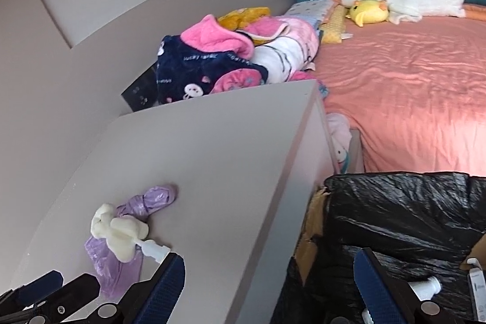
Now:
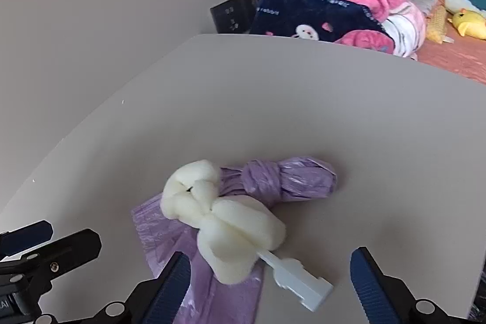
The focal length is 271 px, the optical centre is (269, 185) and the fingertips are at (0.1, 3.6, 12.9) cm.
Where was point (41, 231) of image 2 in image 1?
[52, 279]
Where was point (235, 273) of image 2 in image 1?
[127, 255]
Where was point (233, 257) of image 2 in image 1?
[121, 246]
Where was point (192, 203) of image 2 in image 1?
[100, 225]
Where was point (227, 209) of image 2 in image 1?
[113, 223]
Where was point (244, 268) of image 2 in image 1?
[130, 251]
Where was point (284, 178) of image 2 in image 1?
[145, 201]
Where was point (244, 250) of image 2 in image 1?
[126, 241]
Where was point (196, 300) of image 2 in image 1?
[112, 274]
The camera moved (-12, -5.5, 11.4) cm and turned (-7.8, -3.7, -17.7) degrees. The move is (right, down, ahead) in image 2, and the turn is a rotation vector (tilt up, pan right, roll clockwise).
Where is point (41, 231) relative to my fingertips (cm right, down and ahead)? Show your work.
Match in image 1: (52, 279)
Lens distortion: too large to triangulate
Depth by eye ≈ 17.1 cm
Right of the camera ≈ -19.9 cm
Down from the camera ≈ 4.0 cm
From the fingertips = (right, down, depth) − fingertips = (-19.9, 4.0, 17.1) − (0.1, 3.6, 12.9) = (-20.0, 0.4, 4.2) cm
If I closed now, would that point be between the fingertips? no
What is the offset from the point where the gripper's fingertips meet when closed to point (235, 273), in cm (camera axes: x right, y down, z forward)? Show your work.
Match in image 1: (127, 255)
Lens distortion: noticeable, but triangulation still works here
Without the rotation = (127, 255) rotated by (7.8, 3.7, 17.7) degrees = (142, 174)
Shift in y = 174 − 273 = -99 px
Pixels from centre = 174 − 185 = -11 px
Depth = (focal length × move down − pixels from centre × move ahead) ÷ shift = (271 × (-5.5) − (-11) × 11.4) ÷ (-99) = (-1490.5 − (-125.4)) ÷ (-99) = -1365.1 ÷ (-99) = 13.8 cm
Right of the camera ≈ -1.8 cm
Down from the camera ≈ 4.7 cm
From the fingertips = (right, down, depth) − fingertips = (-1.8, 4.7, 13.8) − (0.1, 3.6, 12.9) = (-1.9, 1.1, 0.9) cm
If I closed now, would that point be between the fingertips? maybe
